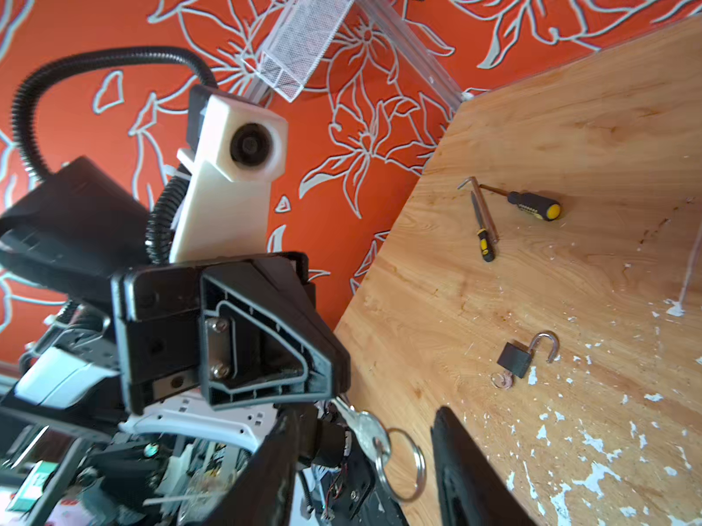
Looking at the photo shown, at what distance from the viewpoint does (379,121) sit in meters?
0.754

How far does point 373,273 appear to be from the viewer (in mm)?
740

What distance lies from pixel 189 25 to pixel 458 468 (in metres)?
0.791

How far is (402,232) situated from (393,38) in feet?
1.484

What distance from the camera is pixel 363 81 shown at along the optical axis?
0.721 metres

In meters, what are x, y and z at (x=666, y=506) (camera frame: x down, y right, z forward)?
(0.170, 0.236, 0.211)

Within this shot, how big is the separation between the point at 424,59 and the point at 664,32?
1.547 ft

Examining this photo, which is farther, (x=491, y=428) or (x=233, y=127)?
(x=491, y=428)

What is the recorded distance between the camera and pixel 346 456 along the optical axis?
51.6 cm

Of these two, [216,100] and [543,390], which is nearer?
[216,100]

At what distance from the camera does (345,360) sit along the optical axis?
109 mm

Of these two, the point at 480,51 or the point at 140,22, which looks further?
the point at 480,51

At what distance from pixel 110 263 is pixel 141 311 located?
0.082 metres

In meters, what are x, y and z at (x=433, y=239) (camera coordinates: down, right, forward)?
(-0.045, 0.172, 0.595)

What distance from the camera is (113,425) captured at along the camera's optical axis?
1.332 ft

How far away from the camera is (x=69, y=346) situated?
24.8cm

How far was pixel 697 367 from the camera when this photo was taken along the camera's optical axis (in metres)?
0.226
